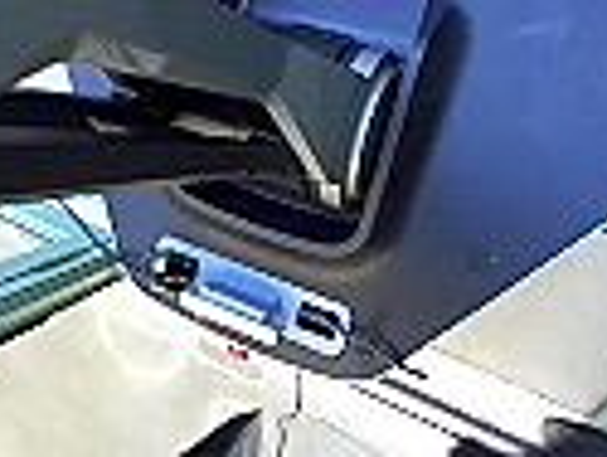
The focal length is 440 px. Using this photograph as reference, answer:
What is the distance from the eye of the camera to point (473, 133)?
34.5 cm

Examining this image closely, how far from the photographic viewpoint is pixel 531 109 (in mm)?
327

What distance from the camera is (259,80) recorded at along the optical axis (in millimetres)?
215

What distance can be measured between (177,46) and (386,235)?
26.8 cm

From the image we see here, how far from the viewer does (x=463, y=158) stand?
35.2 cm

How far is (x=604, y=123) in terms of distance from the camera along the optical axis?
30.9 cm

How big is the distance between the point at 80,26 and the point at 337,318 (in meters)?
0.35

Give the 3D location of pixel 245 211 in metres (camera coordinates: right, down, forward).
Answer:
(-0.059, -0.017, 0.456)

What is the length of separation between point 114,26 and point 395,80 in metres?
0.23

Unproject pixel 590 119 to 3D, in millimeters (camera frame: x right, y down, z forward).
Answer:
(216, -83, 312)

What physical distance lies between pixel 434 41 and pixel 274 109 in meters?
0.18

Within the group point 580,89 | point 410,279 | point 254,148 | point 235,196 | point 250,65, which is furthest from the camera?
point 235,196

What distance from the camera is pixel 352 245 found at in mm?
380

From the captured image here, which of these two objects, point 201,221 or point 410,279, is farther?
point 201,221

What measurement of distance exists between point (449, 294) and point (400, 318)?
0.05m

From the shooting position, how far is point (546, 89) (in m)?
0.32

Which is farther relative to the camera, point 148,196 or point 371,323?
point 148,196

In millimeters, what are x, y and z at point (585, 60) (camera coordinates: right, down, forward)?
(209, -125, 307)

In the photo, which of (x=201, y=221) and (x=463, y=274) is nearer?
(x=463, y=274)

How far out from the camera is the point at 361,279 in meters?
0.41

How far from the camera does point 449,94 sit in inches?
13.65

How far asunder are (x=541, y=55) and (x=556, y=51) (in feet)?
0.03

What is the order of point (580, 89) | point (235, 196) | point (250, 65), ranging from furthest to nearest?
point (235, 196) > point (580, 89) > point (250, 65)
